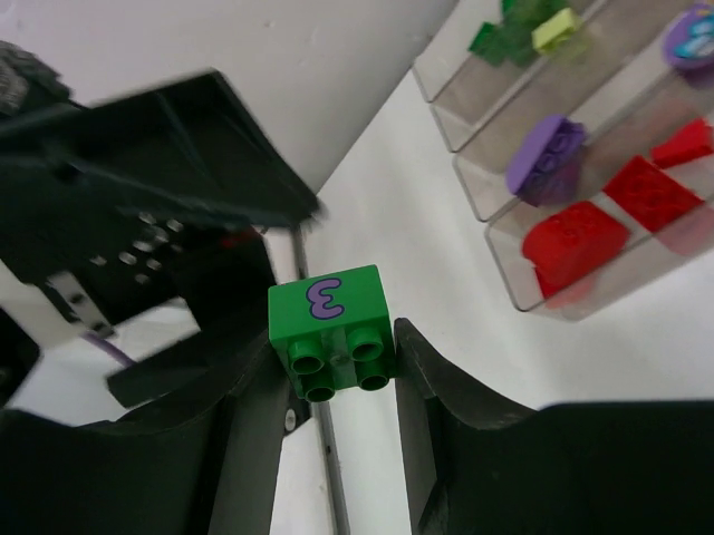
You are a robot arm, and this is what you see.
Quick one: depth of the surface at column 377, row 108? I need it in cm. No need to be exact.
Around 73 centimetres.

Measure the straight-line distance from the surface at column 377, row 108 to the surface at column 476, row 85. I need it in cm. No need to be exact.
Straight line: 33 centimetres.

Which one's further back, the surface at column 117, row 397 or the surface at column 309, row 439?
Farther: the surface at column 309, row 439

Of the surface at column 210, row 57 and the surface at column 476, row 85, which one is farther from the camera?
My answer is the surface at column 210, row 57.

